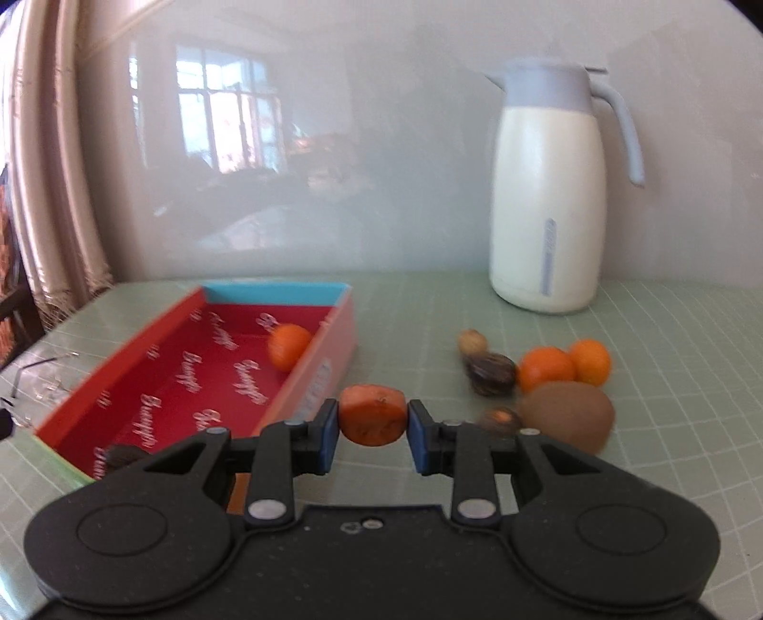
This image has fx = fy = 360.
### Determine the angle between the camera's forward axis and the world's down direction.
62°

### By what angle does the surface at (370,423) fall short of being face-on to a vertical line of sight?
72°

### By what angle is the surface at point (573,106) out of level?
81°

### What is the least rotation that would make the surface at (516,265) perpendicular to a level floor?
1°

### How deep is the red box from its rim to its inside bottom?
5 cm

